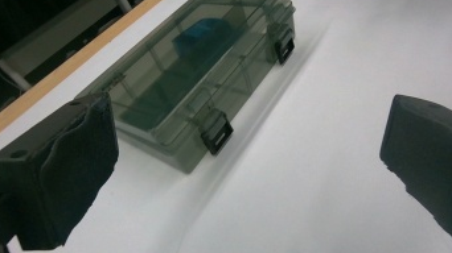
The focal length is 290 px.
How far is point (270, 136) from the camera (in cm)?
23.3
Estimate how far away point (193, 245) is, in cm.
18.9
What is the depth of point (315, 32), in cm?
31.2
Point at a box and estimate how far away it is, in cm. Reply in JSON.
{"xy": [183, 81], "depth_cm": 28.5}
